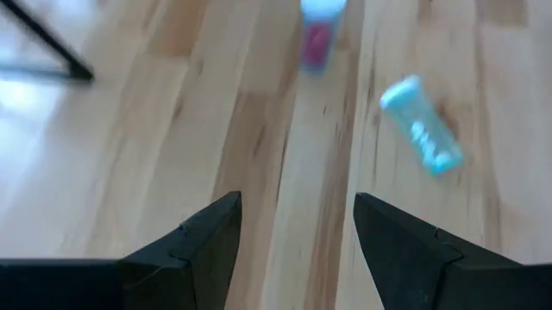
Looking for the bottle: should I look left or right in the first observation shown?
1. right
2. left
1
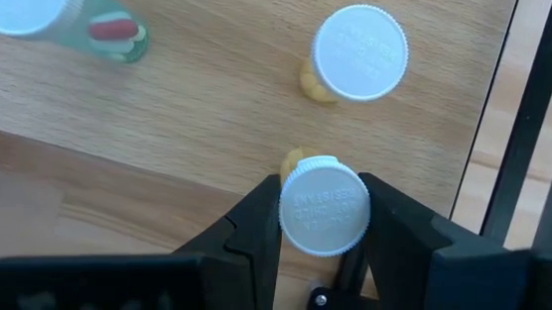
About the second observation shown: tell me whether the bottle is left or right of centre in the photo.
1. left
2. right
1
